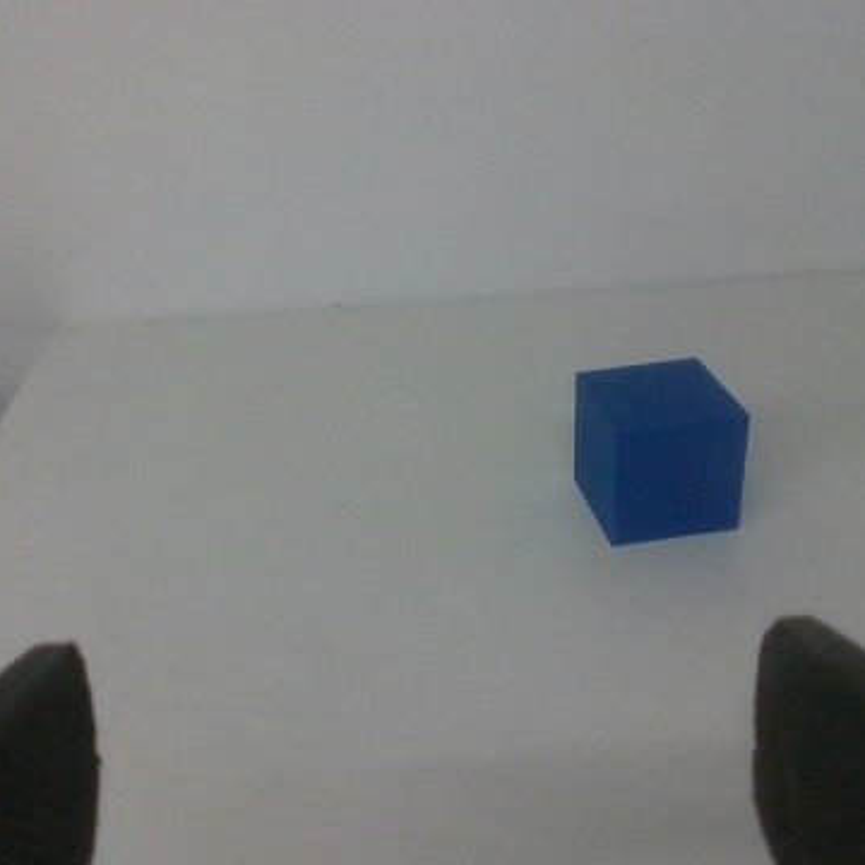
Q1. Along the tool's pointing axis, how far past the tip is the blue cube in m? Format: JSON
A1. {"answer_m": 0.268}

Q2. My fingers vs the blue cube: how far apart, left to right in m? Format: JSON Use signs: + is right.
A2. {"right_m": 0.092}

